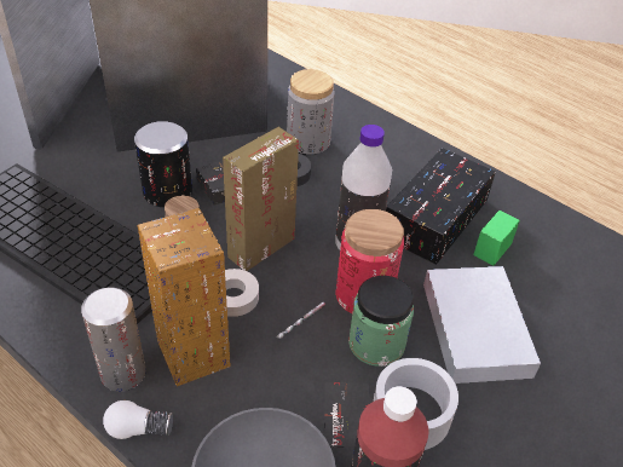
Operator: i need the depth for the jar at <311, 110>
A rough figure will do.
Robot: 1117 mm.
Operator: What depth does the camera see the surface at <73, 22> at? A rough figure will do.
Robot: 1208 mm.
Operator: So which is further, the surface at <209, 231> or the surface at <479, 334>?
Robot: The surface at <479, 334>.
